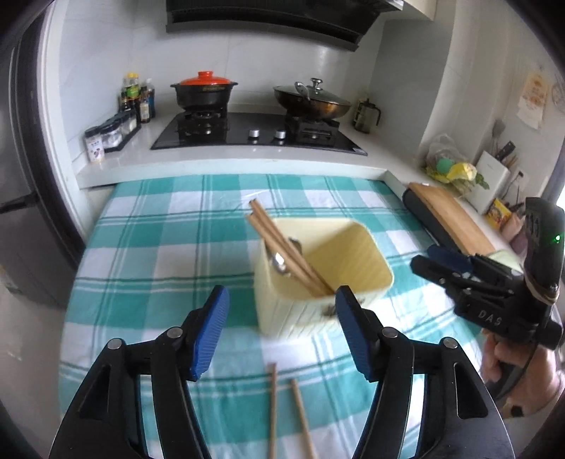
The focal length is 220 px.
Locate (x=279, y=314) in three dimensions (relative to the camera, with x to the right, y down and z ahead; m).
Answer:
(-0.001, 0.090, 0.231)

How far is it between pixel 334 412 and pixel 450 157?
93.2 centimetres

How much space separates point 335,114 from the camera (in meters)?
0.714

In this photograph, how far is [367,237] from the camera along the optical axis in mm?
304

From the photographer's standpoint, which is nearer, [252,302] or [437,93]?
[252,302]

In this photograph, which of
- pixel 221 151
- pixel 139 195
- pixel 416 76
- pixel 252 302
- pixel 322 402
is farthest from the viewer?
pixel 416 76

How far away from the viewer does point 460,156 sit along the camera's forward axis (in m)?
0.623

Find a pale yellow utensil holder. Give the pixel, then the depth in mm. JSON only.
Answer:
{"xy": [357, 261], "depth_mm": 322}

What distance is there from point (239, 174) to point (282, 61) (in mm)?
715

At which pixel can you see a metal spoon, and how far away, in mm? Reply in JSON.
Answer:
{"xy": [278, 263], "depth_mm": 280}

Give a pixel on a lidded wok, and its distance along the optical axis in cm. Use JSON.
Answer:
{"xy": [313, 100], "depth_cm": 63.3}

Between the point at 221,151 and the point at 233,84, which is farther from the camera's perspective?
the point at 233,84

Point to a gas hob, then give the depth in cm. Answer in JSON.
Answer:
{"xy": [257, 134], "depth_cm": 64.8}

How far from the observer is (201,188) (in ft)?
1.706

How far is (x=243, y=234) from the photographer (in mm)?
436

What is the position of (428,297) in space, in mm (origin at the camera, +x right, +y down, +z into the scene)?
(321, 139, 378)

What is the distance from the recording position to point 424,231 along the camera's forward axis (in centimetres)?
54.5

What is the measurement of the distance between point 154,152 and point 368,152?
76.0 cm

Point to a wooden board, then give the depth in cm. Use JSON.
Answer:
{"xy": [448, 219], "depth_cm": 48.0}

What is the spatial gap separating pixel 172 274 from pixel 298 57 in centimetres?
107.5

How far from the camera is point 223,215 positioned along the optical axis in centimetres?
46.7

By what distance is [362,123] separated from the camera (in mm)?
1002
